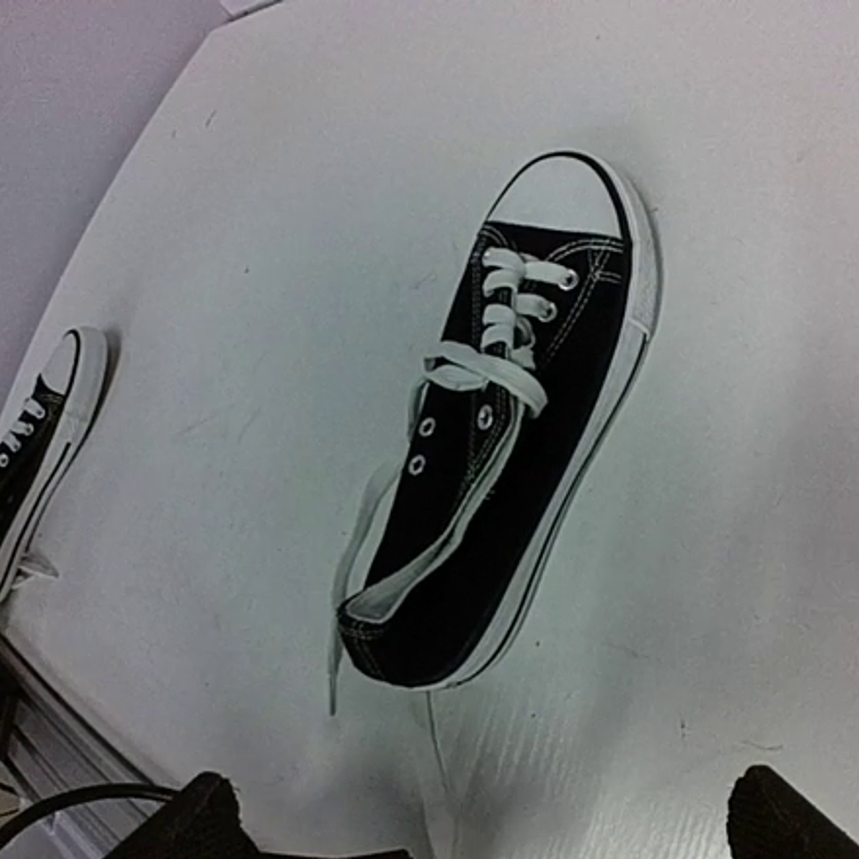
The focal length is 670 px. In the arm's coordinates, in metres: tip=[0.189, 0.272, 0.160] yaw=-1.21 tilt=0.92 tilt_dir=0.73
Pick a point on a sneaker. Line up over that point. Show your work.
Sneaker: at (504, 455)
Going straight down, the gripper lands at: (680, 747)
Error right in the picture: about -0.048 m
Error up in the picture: about 0.108 m
Picture right, in the arm's axes = (cos(yaw), sin(yaw)) = (cos(-1.21), sin(-1.21)) = (0.353, -0.936)
Picture up, in the arm's axes = (-sin(yaw), cos(yaw)) = (0.936, 0.353)
Move = error right * picture right + error up * picture up = -0.048 * (0.353, -0.936) + 0.108 * (0.936, 0.353) = (0.084, 0.083) m
New position = tip + move = (0.189, 0.272) + (0.084, 0.083) = (0.273, 0.355) m
Distance to move = sqrt(0.084^2 + 0.083^2) = 0.118 m
Lined up before the move (within 0.02 m)? 0.118 >= 0.02, so no
